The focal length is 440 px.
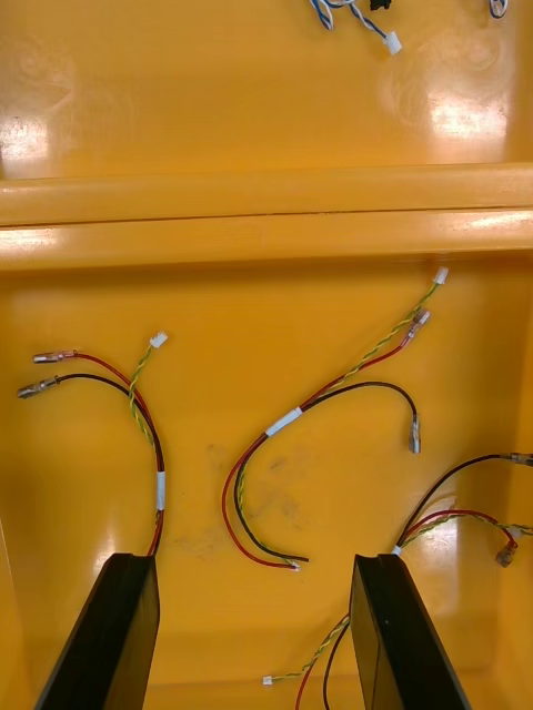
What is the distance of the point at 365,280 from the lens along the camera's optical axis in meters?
0.226

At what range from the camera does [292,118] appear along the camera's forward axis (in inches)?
8.12

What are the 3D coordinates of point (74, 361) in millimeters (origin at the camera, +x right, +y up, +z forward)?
(-96, -3, 230)

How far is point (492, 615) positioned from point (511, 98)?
301 mm

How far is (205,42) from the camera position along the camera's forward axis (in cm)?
19.8

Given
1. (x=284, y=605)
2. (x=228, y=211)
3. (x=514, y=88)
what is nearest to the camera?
(x=228, y=211)

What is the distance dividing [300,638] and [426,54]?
1.096 ft

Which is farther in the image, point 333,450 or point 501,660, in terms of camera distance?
point 501,660

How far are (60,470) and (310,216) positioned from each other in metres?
0.194

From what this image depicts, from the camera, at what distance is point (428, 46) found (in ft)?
0.659

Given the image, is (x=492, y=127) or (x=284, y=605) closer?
(x=492, y=127)

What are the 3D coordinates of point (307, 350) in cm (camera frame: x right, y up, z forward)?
(2.6, 0.2, 23.3)

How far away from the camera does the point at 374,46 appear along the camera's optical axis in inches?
7.87

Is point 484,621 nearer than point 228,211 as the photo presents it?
No

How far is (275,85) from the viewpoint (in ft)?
0.665

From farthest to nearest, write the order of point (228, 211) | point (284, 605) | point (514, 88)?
point (284, 605) > point (514, 88) > point (228, 211)

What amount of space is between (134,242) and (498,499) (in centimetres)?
24.8

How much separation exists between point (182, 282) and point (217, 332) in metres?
0.031

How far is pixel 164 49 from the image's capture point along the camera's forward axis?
0.650 feet

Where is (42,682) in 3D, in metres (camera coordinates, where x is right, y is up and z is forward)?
(-0.137, -0.210, 0.277)

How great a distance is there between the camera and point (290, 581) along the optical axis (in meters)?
0.267

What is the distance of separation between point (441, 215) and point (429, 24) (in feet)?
0.361

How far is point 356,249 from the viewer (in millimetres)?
159
